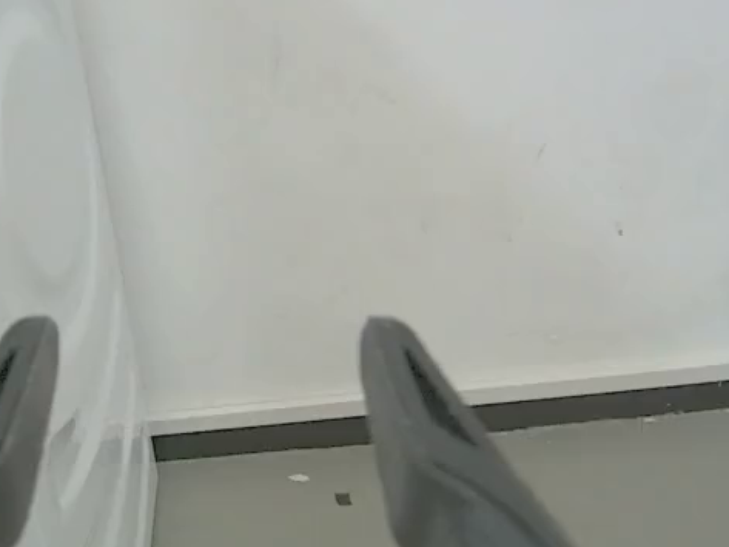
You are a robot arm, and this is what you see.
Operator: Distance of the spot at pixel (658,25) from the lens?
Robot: Roughly 843mm from the viewpoint.
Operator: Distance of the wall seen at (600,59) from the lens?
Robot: Roughly 845mm from the viewpoint.
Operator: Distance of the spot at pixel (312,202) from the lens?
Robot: Roughly 841mm from the viewpoint.
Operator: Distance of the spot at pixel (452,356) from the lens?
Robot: Roughly 938mm from the viewpoint.
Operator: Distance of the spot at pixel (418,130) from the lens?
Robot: Roughly 834mm from the viewpoint.
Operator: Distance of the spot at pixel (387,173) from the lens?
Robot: Roughly 845mm from the viewpoint.
